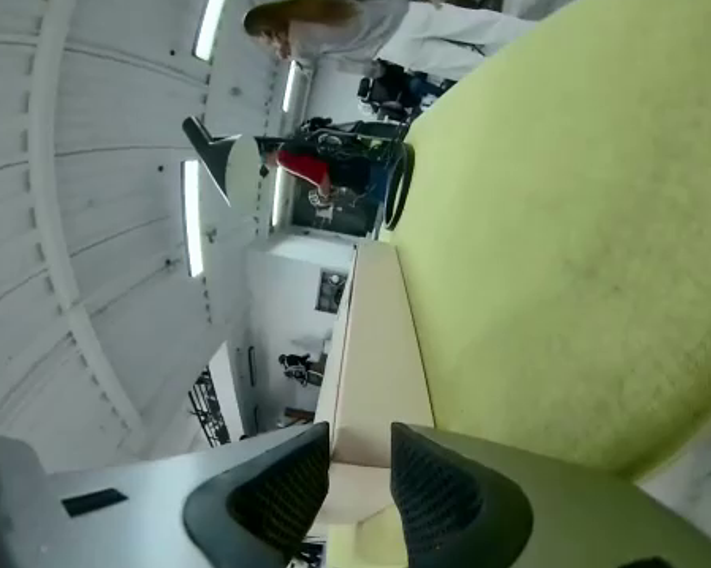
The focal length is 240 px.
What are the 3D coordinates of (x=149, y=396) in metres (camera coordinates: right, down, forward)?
(-2.441, 1.253, 2.102)

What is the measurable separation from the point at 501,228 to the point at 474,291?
36 mm

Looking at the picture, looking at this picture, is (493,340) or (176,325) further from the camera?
(176,325)

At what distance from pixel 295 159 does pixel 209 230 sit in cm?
187.0

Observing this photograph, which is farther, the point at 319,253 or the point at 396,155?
the point at 319,253

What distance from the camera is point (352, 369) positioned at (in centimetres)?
14.2

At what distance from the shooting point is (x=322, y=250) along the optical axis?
5.02 m

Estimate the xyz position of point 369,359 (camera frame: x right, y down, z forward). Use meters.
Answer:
(0.009, 0.050, 0.152)

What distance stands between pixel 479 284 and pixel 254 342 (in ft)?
17.74

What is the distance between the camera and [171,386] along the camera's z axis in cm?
241.5

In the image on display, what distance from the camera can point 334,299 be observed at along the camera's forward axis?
179.14 inches

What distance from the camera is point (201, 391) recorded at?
185.71 inches

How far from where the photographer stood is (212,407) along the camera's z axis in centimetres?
487.9

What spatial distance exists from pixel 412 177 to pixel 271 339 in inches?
199.07

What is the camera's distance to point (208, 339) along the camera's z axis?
332.1 cm

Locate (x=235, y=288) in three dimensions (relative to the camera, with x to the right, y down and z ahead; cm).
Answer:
(-225.3, 5.7, 421.3)

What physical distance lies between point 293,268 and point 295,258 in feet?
0.60

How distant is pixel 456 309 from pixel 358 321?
77 mm

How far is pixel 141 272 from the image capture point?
76.09 inches

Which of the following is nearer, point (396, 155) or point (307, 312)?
point (396, 155)

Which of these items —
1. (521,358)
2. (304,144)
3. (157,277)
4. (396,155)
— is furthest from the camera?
(157,277)

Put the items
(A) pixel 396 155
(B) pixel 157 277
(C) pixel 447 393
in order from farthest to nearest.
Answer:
(B) pixel 157 277, (A) pixel 396 155, (C) pixel 447 393

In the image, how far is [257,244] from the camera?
4.68 meters
